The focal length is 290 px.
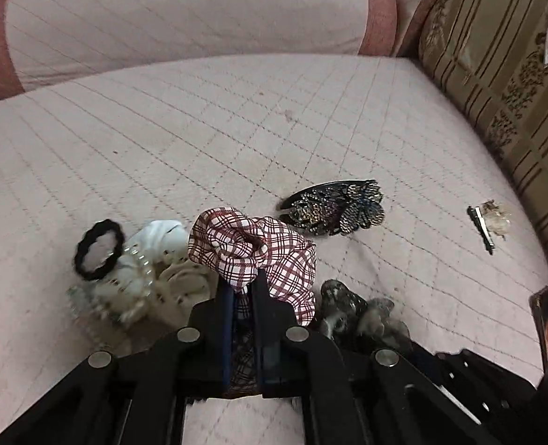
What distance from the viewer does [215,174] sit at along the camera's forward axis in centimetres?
27.2

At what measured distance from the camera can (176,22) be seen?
33.4 centimetres

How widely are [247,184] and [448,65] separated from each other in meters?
0.473

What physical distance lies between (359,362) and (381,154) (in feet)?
0.975

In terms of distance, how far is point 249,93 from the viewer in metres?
0.341

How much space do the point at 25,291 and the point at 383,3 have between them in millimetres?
685

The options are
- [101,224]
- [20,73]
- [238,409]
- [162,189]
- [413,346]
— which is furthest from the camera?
[20,73]

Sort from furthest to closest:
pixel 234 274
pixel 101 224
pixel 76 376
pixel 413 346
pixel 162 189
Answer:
pixel 162 189 > pixel 101 224 > pixel 413 346 > pixel 234 274 > pixel 76 376

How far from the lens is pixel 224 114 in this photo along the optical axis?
31.4 centimetres

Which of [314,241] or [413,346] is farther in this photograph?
[314,241]

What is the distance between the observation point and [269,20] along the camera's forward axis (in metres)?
0.377

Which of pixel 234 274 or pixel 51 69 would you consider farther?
pixel 51 69

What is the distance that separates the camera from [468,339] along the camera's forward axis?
22.5 centimetres

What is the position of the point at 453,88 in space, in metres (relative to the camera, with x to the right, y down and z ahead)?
(0.354, -0.246, 0.430)

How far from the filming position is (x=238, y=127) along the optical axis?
0.307 meters

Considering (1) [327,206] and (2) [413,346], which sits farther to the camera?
(1) [327,206]

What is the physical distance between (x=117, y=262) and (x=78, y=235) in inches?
2.48

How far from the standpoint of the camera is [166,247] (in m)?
0.205

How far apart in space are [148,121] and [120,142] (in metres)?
0.042

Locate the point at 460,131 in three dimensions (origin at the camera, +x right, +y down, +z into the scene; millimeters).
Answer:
(319, -145, 395)

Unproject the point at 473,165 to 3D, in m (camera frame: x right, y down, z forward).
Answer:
(0.308, -0.079, 0.357)

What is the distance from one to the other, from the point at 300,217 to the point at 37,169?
0.287 m

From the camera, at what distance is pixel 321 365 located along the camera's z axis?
0.068m
